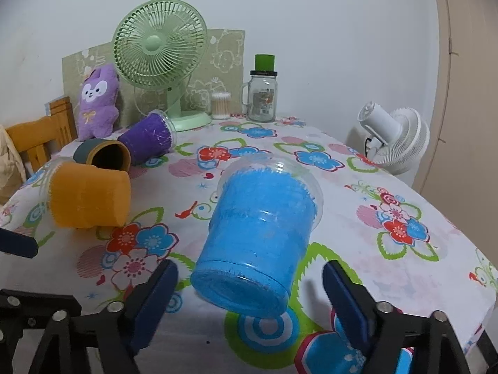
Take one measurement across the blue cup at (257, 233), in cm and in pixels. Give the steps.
Real size: about 5.7 cm
Edge pixels: (211, 218), (306, 250)
Apparent size = sqrt((306 - 211)^2 + (250 - 218)^2) = 100 px
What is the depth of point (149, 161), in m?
0.315
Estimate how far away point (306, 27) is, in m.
0.524
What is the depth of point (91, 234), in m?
0.171
